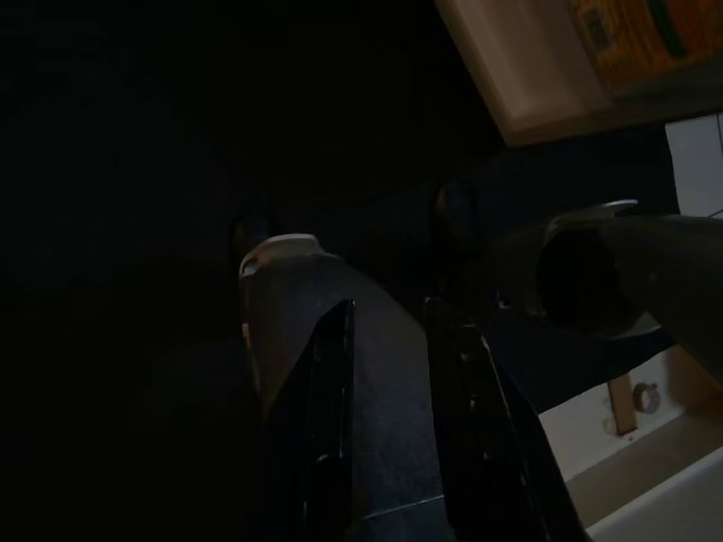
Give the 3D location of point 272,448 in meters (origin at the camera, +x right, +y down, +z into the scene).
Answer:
(-0.014, 0.027, 0.070)

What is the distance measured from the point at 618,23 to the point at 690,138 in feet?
1.975

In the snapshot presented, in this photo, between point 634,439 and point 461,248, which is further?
point 634,439

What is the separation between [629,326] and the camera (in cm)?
32.1

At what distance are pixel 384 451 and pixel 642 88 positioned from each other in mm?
386

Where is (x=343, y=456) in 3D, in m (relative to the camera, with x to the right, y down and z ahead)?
(-0.003, 0.028, 0.070)

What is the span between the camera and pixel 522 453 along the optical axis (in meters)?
0.069

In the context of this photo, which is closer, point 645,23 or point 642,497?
point 645,23

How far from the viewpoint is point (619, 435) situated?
0.821 meters

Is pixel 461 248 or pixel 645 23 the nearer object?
pixel 645 23

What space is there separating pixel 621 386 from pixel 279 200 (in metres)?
0.672

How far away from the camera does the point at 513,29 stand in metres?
0.541

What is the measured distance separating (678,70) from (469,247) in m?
0.360

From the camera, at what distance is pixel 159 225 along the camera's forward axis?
59.9 centimetres

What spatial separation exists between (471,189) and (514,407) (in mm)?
643

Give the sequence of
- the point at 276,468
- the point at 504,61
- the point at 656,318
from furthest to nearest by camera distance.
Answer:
the point at 504,61
the point at 656,318
the point at 276,468

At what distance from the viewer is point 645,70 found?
0.344 metres

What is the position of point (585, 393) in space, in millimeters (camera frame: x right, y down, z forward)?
(384, 215, 795)

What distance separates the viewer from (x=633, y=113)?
1.497ft

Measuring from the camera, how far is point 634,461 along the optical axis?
78.0cm

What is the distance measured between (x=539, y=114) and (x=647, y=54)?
25.2cm

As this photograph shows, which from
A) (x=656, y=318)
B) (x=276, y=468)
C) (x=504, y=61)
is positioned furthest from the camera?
(x=504, y=61)

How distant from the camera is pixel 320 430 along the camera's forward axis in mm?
72
